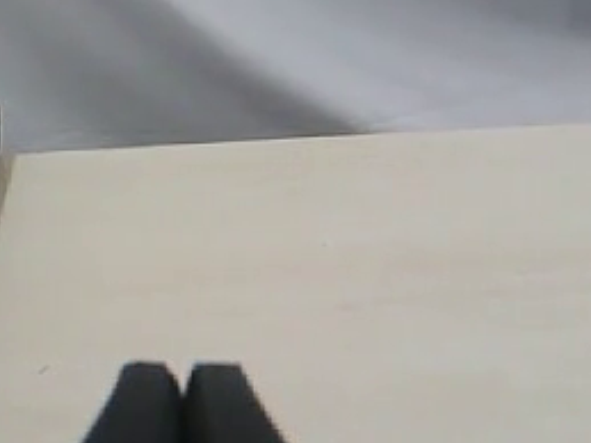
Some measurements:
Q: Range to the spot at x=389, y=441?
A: 0.453 meters
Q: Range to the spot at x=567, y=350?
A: 0.505 meters
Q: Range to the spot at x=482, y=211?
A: 0.617 meters
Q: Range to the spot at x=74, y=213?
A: 0.628 meters
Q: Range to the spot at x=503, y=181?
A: 0.645 meters
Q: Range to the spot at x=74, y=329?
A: 0.524 meters
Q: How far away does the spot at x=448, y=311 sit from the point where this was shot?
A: 0.533 meters
